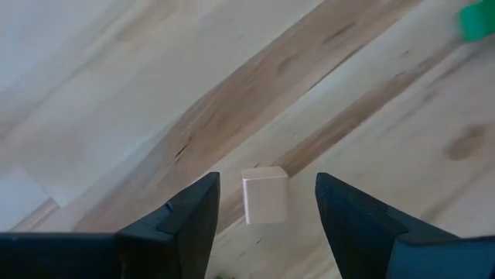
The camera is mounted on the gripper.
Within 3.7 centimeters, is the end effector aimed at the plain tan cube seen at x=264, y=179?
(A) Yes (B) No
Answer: (A) Yes
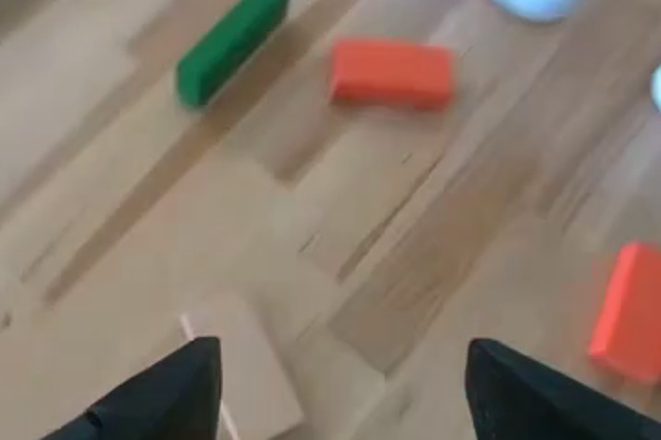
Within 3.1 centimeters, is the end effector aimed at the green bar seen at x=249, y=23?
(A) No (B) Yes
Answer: (A) No
